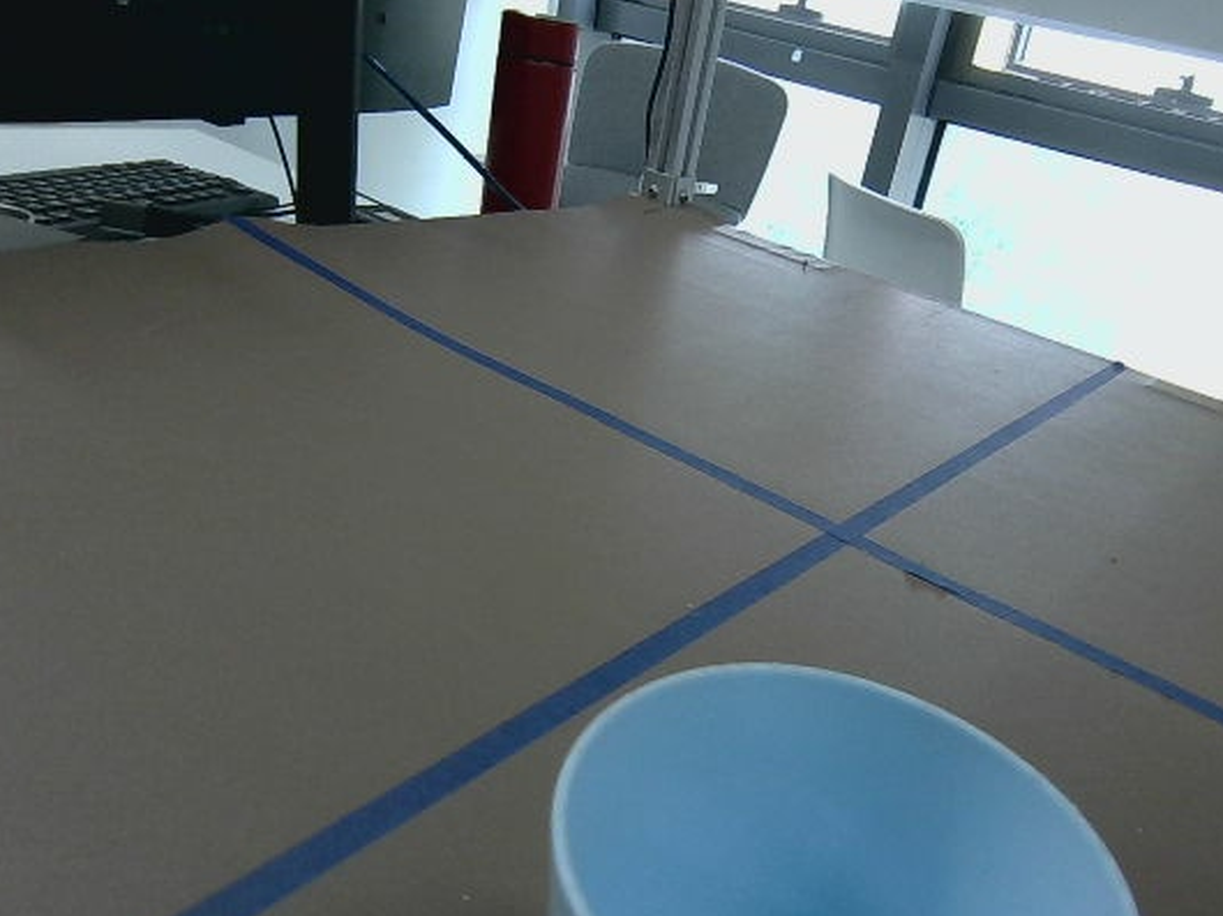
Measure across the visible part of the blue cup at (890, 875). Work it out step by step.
Real span ≈ 7.9 cm
Opposite edges: (552, 875), (1122, 875)
Span in pixels = 1122 - 552 = 570 px
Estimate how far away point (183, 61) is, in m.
0.67
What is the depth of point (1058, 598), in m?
0.40
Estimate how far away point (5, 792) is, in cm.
22.6
